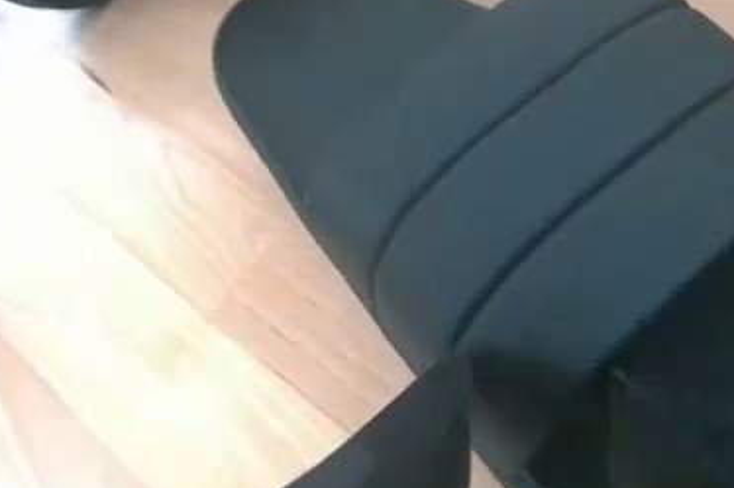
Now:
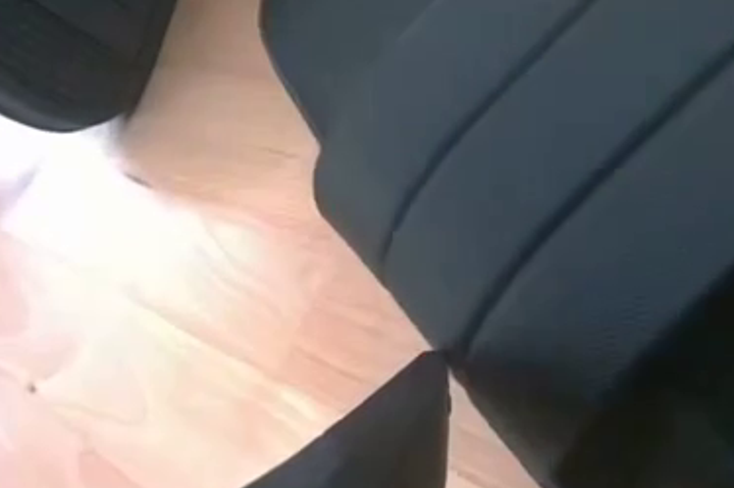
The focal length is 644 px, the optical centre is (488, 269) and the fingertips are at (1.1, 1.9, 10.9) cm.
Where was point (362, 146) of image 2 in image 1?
[352, 169]
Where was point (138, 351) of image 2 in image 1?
[67, 254]
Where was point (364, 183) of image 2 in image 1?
[355, 198]
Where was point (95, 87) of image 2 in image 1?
out of view
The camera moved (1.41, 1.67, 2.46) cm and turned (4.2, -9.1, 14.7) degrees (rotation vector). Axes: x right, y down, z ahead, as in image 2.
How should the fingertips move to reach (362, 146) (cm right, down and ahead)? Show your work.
Same point in image 1: (352, 169)
Lens distortion: small
Corrected for the turn = (352, 169) rotated by (-4.2, 9.1, -14.7) degrees = (442, 242)
Parallax in y = 242 - 146 = 96 px
Pixels from centre = 242 - 269 = -27 px
Depth = (focal length * move down - pixels from centre * move ahead) / parallax = (644 * 1.67 - (-27) * 2.46) / 96 = (1075.48 - (-66.42)) / 96 = 1141.9 / 96 = 11.9 cm
Right of the camera = (x - centre x) * depth / focal length = (362 - 488) * 11.9 / 644 = -2.3 cm
Down from the camera = (y - centre y) * depth / focal length = (146 - 269) * 11.9 / 644 = -2.3 cm
From the fingertips = (right, down, depth) - fingertips = (-2.3, -2.3, 11.9) - (1.1, 1.9, 10.9) = (-3.4, -4.2, 1.0) cm
Between the fingers? no
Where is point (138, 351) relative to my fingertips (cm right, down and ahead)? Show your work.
Same point in image 1: (67, 254)
Lens distortion: small
Corrected for the turn = (67, 254) rotated by (-4.2, 9.1, -14.7) degrees = (212, 387)
Parallax in x = 212 - 138 = 74 px
Pixels from centre = 212 - 488 = -276 px
Depth = (focal length * move right - pixels from centre * move ahead) / parallax = (644 * 1.41 - (-276) * 2.46) / 74 = (908.04 - (-678.96)) / 74 = 1587 / 74 = 21.4 cm
Right of the camera = (x - centre x) * depth / focal length = (138 - 488) * 21.4 / 644 = -11.6 cm
Down from the camera = (y - centre y) * depth / focal length = (351 - 269) * 21.4 / 644 = 2.7 cm
From the fingertips = (right, down, depth) - fingertips = (-11.6, 2.7, 21.4) - (1.1, 1.9, 10.9) = (-12.7, 0.8, 10.5) cm
Between the fingers? no
